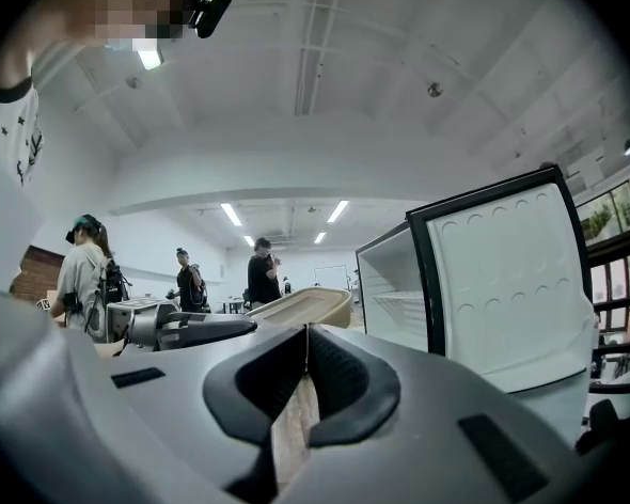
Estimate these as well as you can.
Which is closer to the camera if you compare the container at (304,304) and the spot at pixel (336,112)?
The closer one is the container at (304,304).
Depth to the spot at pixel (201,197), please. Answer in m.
It's about 1.55 metres away.
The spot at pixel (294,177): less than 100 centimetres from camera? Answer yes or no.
No.
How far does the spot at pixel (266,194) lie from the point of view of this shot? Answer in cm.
I'd estimate 172 centimetres.
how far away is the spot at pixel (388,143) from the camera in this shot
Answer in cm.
Close to 203 centimetres.
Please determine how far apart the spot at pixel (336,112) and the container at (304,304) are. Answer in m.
I'd say 2.86 metres.
